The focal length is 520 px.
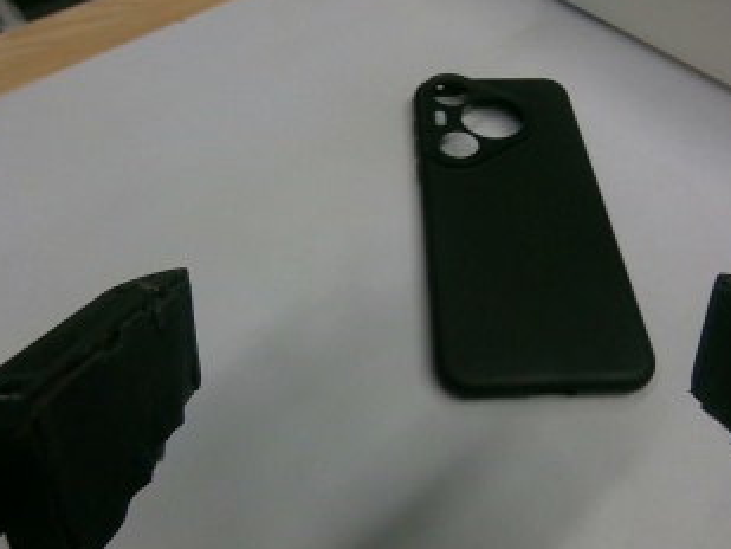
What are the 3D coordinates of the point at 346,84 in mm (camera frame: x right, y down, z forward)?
(-9, -100, 272)

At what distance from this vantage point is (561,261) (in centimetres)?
19.5

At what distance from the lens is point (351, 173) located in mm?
237

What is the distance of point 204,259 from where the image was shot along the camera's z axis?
214 millimetres

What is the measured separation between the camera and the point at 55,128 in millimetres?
260

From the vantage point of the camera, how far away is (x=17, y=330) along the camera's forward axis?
0.20 m

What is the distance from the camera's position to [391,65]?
279 mm

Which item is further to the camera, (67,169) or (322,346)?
(67,169)

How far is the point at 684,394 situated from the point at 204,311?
0.18 meters

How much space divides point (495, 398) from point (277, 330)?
0.08m

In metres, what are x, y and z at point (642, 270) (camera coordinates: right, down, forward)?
(0.113, -0.001, 0.202)

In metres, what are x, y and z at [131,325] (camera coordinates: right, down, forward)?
(-0.032, 0.007, 0.073)

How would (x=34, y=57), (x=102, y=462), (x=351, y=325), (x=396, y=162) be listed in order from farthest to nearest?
(x=34, y=57) > (x=396, y=162) > (x=351, y=325) > (x=102, y=462)

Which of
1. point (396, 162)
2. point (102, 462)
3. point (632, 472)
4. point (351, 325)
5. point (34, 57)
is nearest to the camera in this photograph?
point (102, 462)

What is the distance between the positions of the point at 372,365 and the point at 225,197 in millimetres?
104

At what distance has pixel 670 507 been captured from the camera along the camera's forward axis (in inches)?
6.09

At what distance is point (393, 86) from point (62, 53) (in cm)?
21.2

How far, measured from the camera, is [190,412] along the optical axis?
0.589 ft

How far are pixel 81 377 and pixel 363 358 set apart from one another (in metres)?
0.13

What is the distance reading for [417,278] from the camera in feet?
0.67

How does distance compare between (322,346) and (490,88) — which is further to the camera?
(490,88)

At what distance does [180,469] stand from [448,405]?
9.0 centimetres

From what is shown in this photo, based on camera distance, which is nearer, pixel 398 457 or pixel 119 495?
pixel 119 495
